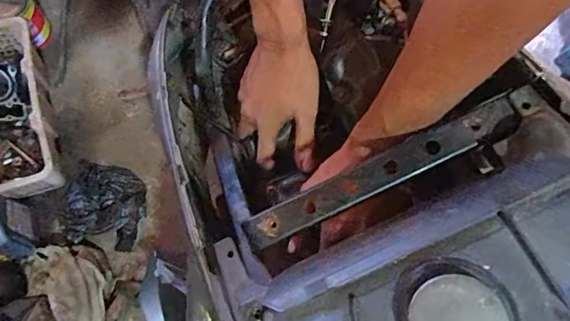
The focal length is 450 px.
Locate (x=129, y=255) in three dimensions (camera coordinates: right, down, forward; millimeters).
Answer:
(-324, 196, 912)

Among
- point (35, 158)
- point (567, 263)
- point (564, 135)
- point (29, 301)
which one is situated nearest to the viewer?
point (567, 263)

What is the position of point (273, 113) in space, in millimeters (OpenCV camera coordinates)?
(-14, -50, 487)

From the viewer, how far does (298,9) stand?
0.44 meters

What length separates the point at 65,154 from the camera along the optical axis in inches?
37.60

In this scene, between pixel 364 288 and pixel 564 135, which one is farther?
pixel 564 135

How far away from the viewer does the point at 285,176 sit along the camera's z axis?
0.52 m

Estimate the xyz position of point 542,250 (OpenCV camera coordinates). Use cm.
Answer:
(15.8, 5.6, 30.3)

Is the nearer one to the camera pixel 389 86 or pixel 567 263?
pixel 567 263

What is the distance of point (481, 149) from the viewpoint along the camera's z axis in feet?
1.24

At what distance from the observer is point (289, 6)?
434 millimetres

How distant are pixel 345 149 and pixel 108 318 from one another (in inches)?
24.79

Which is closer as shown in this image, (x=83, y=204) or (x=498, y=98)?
(x=498, y=98)

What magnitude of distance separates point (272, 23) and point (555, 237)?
0.29 m

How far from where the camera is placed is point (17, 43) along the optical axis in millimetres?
911

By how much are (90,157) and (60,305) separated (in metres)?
0.32

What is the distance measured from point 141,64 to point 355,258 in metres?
0.91

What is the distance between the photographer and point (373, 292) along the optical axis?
0.31m

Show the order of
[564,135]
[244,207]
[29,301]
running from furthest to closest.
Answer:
[29,301]
[244,207]
[564,135]

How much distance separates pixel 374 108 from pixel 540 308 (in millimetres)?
190

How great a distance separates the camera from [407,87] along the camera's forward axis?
0.36 metres

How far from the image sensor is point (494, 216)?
1.011ft

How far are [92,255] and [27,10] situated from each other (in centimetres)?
54.7
